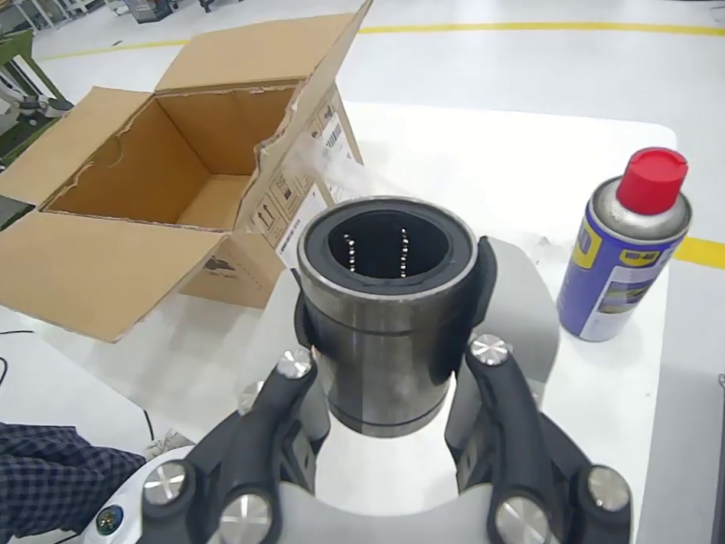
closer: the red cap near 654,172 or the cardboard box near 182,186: The red cap.
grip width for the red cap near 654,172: 3 cm.
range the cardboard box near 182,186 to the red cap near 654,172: 63 cm.
